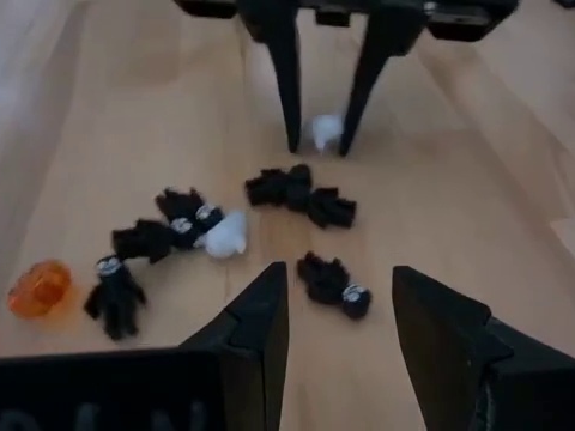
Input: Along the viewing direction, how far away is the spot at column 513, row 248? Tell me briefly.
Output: It's 171 millimeters away.
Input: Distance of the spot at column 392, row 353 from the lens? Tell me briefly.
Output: Somewhere near 142 millimeters.
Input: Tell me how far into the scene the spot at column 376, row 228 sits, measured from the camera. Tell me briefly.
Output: Depth: 182 millimeters.
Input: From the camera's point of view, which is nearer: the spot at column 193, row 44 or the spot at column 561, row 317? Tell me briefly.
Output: The spot at column 561, row 317 is closer.
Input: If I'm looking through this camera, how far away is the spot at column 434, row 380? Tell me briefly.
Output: Maybe 77 millimeters.
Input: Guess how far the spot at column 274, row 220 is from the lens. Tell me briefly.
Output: 187 millimeters, roughly.
